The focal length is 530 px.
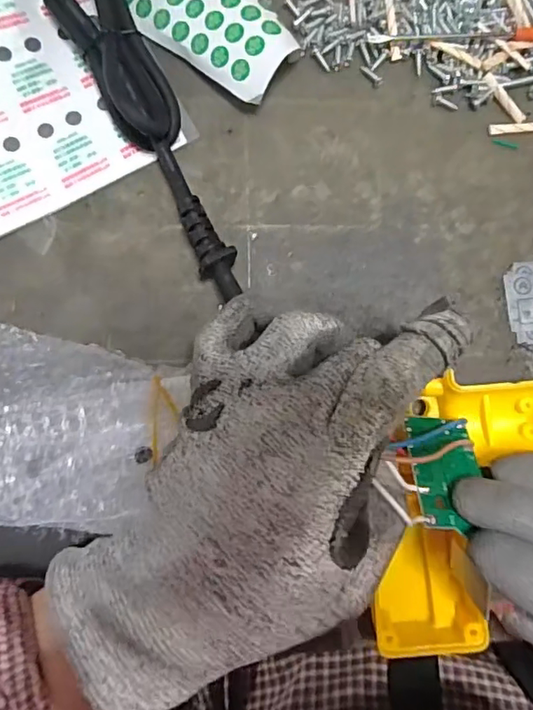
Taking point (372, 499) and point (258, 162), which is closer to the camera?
point (372, 499)

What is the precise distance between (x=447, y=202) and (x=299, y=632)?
0.671ft

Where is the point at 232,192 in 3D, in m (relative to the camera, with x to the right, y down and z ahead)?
(-0.017, -0.083, 0.260)

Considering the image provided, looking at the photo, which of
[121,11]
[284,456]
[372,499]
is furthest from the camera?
[121,11]

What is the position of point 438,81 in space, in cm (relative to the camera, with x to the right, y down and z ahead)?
(9.1, -14.5, 26.3)

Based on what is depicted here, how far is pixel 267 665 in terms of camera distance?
40.2cm

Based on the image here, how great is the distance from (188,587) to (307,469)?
5.8 centimetres

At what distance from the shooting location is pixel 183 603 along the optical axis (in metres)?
0.188

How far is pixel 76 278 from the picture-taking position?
0.256 m

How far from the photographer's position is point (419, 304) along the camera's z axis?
26.2cm

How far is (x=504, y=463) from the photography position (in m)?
0.214

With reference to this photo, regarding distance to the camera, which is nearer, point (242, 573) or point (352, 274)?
point (242, 573)

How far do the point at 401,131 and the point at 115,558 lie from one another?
0.775 feet

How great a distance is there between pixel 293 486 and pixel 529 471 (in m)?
0.098

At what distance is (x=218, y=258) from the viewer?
233 millimetres

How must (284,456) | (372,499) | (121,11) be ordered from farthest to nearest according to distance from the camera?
(121,11)
(372,499)
(284,456)

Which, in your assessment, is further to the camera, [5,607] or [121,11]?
[121,11]

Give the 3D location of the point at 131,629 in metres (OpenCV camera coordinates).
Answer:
(-0.044, 0.088, 0.187)

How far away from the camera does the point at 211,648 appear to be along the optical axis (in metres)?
0.189

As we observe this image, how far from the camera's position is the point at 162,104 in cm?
24.8

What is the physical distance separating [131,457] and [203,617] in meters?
0.075

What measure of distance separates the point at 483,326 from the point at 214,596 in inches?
6.95

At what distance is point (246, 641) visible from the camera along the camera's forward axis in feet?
0.619
